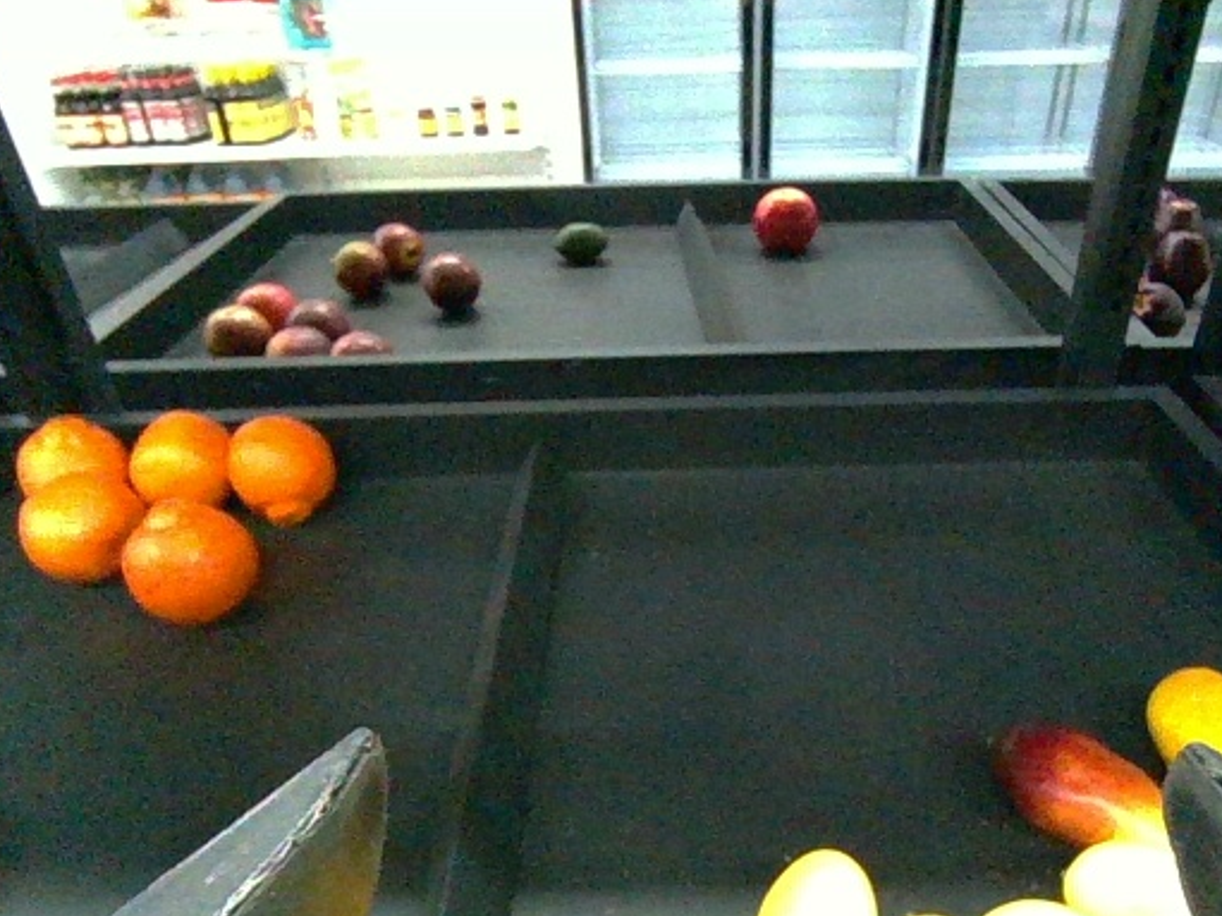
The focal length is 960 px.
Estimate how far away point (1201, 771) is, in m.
0.096
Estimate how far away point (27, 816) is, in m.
0.608
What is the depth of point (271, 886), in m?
0.077
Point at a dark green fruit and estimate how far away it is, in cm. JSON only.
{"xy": [582, 242], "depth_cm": 149.1}
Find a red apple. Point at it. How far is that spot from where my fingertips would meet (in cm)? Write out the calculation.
Where the fingertips would meet: at (771, 772), depth ≈ 10.0 cm
Red apple: at (783, 214), depth ≈ 149.1 cm
Forward = object depth − fingertip depth = 149.1 − 10.0 = 139.1 cm
Right of the fingertips ≈ 12.8 cm
Down from the fingertips ≈ -56.3 cm
Total distance = √(forward² + right² + down²) = √(139.1² + 12.8² + (-56.3)²) = 150.6 cm
